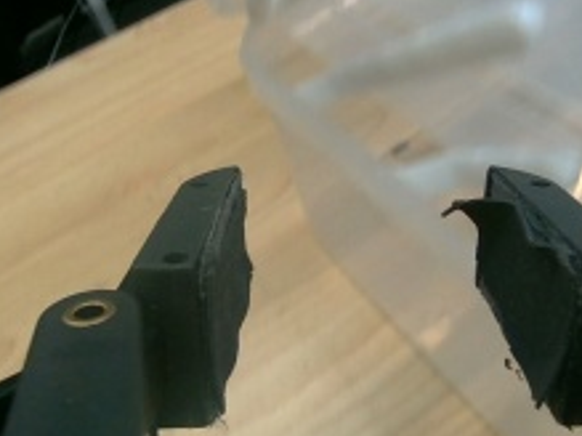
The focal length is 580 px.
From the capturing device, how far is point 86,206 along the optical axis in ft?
1.113

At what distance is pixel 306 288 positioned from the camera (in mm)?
265

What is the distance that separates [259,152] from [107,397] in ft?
0.922

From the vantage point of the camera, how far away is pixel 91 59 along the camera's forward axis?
0.460m

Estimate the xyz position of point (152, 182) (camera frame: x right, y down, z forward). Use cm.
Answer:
(-8.0, -2.1, 34.1)

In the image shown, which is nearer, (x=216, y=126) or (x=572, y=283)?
(x=572, y=283)

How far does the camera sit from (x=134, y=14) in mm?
1927

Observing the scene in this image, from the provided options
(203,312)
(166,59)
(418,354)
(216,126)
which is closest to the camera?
(203,312)

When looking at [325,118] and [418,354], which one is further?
[418,354]

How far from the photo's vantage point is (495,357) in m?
0.221

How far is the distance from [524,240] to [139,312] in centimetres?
6.1

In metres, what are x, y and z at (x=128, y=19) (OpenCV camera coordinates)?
(-0.524, -0.644, 1.909)

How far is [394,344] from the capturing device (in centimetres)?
23.6

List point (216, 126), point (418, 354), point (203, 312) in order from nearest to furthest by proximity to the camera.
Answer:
point (203, 312) < point (418, 354) < point (216, 126)

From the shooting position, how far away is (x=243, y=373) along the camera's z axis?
0.799ft

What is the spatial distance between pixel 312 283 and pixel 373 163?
4.24 inches

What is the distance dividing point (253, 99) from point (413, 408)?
0.749 feet

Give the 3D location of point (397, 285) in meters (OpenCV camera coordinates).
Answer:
(0.046, 0.029, 0.245)

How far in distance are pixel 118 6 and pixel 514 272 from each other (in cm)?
211.8

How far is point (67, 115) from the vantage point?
1.349 ft

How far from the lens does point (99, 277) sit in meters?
0.299

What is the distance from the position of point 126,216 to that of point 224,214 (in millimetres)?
243

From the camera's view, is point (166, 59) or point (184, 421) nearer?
point (184, 421)
